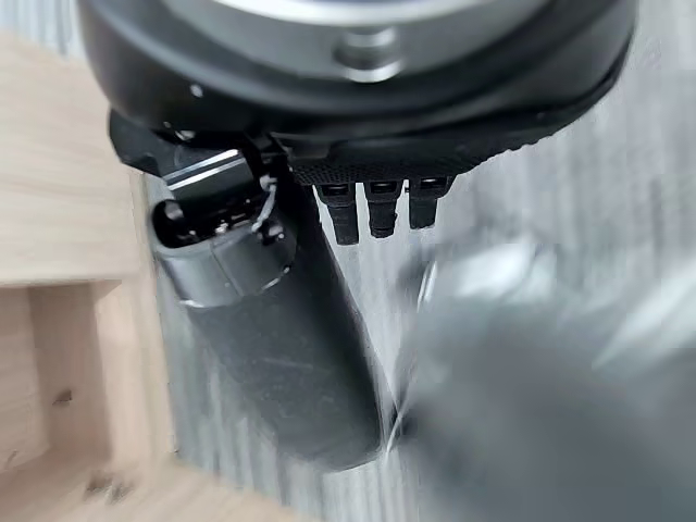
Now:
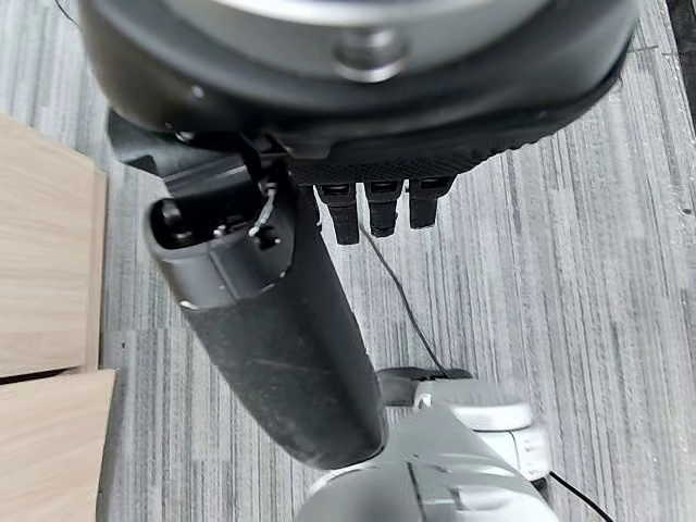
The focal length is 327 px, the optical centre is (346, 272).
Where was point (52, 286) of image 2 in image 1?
[101, 211]
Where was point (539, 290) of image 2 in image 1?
[565, 154]
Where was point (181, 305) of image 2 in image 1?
on the gripper
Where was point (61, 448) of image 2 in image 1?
[133, 344]
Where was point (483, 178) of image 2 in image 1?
hidden
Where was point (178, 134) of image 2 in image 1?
on the gripper
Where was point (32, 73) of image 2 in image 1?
[55, 26]
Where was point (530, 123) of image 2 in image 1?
on the gripper
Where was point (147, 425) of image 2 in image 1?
hidden
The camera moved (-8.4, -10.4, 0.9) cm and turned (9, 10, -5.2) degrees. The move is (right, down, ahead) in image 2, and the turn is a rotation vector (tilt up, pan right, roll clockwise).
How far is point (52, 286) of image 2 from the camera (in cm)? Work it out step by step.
In image 1: (101, 211)
Lens distortion: small
Corrected for the turn = (101, 211) rotated by (-9, -10, 5.2) degrees = (11, 230)
Disparity in y = 230 − 286 = -56 px
Pixels from centre = 230 − 272 = -42 px
Depth = (focal length × move down − pixels from centre × move ahead) ÷ disparity = (327 × (-10.4) − (-42) × 0.9) ÷ (-56) = (-3400.8 − (-37.8)) ÷ (-56) = -3363 ÷ (-56) = 60.1 cm
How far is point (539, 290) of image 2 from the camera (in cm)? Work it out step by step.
In image 1: (565, 154)
Lens distortion: small
Corrected for the turn = (565, 154) rotated by (-9, -10, 5.2) degrees = (490, 232)
Disparity in y = 232 − 290 = -58 px
Pixels from centre = 232 − 272 = -40 px
Depth = (focal length × move down − pixels from centre × move ahead) ÷ disparity = (327 × (-10.4) − (-40) × 0.9) ÷ (-58) = (-3400.8 − (-36)) ÷ (-58) = -3364.8 ÷ (-58) = 58.0 cm
